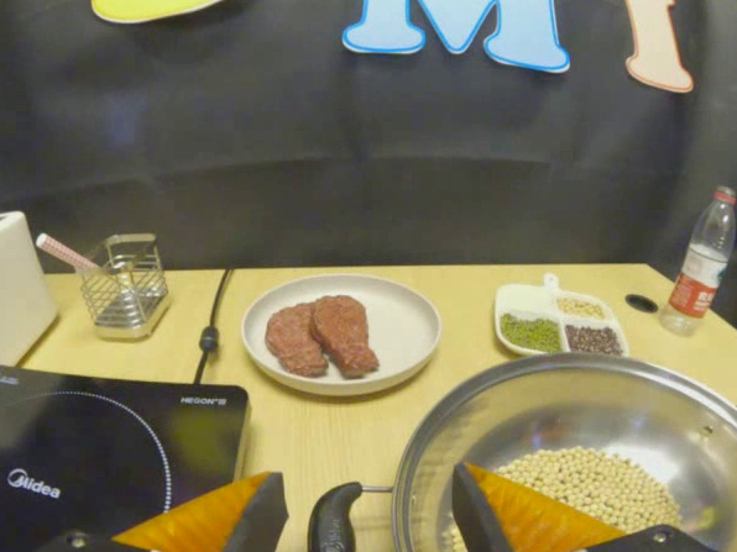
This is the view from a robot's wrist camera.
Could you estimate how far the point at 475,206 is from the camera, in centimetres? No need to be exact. Around 61 centimetres.
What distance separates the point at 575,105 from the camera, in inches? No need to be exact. Around 21 inches.
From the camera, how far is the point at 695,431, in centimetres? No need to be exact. Around 21 centimetres.
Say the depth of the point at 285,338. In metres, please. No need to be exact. Around 0.40 metres.
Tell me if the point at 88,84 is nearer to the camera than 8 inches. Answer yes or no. No.
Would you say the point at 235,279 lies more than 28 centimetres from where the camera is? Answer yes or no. Yes.
